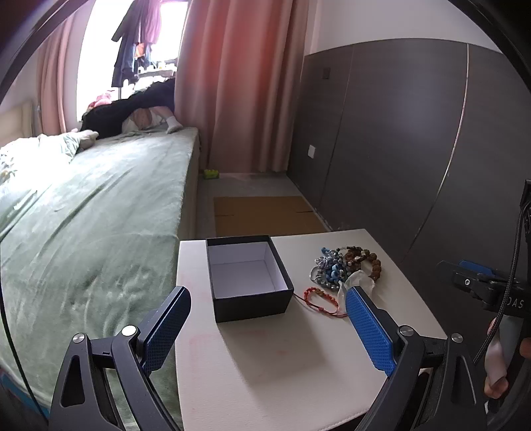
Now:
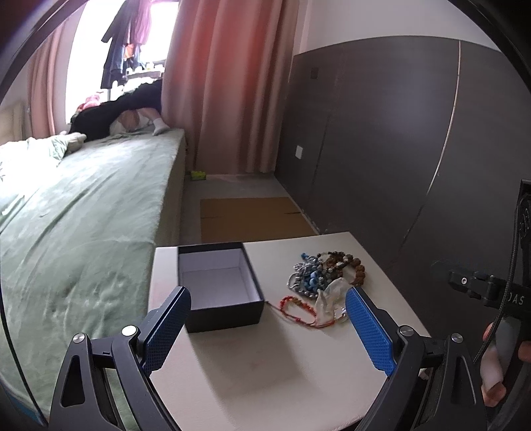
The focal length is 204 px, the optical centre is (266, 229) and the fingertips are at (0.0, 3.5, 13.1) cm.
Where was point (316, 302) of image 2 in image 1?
[338, 293]
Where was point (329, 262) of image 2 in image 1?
[348, 256]
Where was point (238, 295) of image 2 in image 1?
[265, 285]
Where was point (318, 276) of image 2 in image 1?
[339, 269]
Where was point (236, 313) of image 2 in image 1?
[266, 301]
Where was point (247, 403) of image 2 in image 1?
[275, 389]
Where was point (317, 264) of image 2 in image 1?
[338, 257]
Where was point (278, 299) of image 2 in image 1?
[302, 289]
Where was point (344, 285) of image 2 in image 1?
[363, 278]
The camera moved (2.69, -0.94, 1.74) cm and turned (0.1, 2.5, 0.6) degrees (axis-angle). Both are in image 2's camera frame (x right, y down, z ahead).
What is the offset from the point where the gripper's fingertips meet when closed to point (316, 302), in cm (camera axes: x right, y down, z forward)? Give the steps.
In image 1: (338, 293)
Lens distortion: too large to triangulate
Depth ≈ 30.2 cm
Right of the camera ≈ 7.9 cm
Down from the camera ≈ 11.5 cm
From the fingertips = (right, down, depth) - fingertips = (7.9, 11.5, 30.2) - (0.0, 3.5, 13.1) = (7.9, 8.0, 17.1) cm
Between the fingers? no
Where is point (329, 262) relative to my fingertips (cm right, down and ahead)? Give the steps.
In image 1: (348, 256)
Lens distortion: small
With the camera's turn undone = (348, 256) rotated by (-0.1, -2.5, -0.6) degrees = (338, 255)
Disparity in x = 338 - 329 = 9 px, too small to triangulate
Depth ≈ 37.1 cm
Right of the camera ≈ 11.8 cm
Down from the camera ≈ 6.2 cm
From the fingertips = (right, down, depth) - fingertips = (11.8, 6.2, 37.1) - (0.0, 3.5, 13.1) = (11.8, 2.7, 24.0) cm
Between the fingers? no
